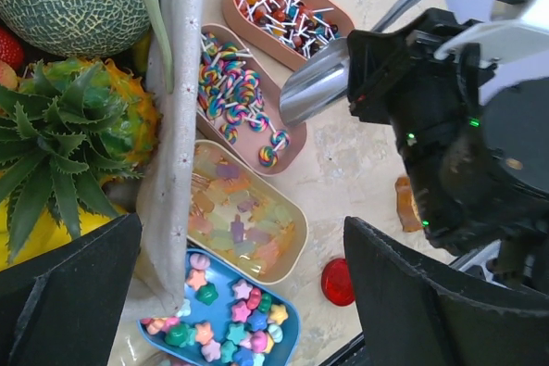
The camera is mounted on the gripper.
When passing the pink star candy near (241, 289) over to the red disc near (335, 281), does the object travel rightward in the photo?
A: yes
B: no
A
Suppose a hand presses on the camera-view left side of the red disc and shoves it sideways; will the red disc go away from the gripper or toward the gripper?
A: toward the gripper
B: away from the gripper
B
